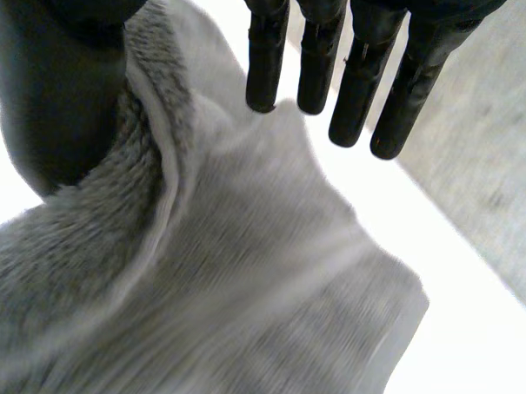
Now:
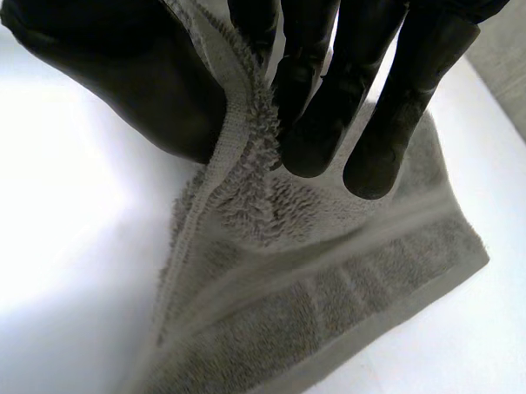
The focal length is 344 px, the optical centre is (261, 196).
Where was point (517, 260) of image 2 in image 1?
[442, 314]
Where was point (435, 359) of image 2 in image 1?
out of view
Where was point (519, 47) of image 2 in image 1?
[386, 84]
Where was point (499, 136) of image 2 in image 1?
[387, 173]
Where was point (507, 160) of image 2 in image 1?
[400, 197]
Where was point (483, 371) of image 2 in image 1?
out of view
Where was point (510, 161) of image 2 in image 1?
[404, 198]
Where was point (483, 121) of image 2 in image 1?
[369, 157]
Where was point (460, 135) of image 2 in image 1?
[349, 172]
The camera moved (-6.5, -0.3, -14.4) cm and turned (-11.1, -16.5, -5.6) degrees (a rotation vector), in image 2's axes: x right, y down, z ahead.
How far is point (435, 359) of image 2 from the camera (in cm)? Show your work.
In image 1: out of view, so can't triangulate
Estimated depth ≈ 35.4 cm
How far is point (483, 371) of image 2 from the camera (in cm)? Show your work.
In image 1: out of view, so can't triangulate
Estimated depth ≈ 36.8 cm
